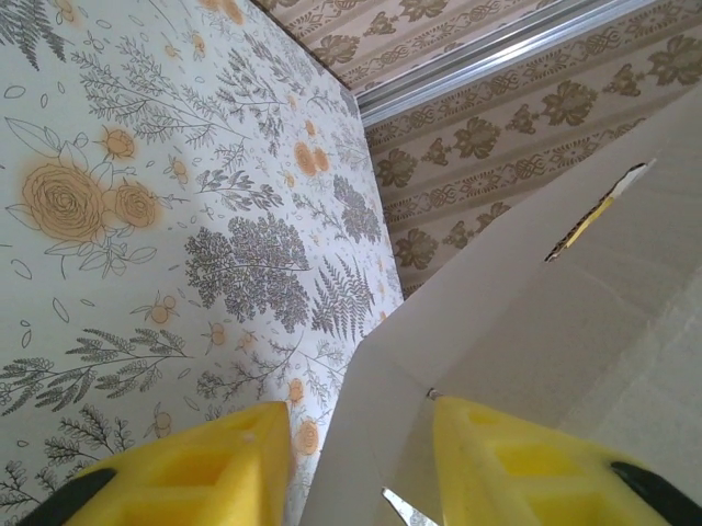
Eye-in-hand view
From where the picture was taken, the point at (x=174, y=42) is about 0.329 meters away.
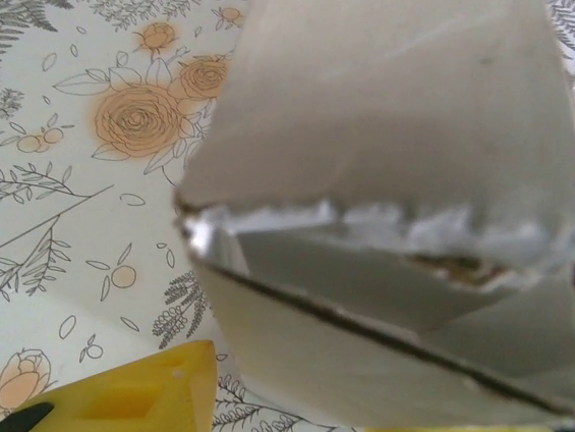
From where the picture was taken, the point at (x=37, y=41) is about 0.198 meters away.
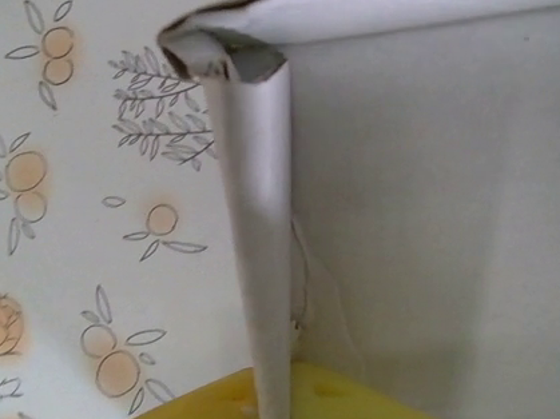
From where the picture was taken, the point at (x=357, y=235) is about 0.119 meters away.
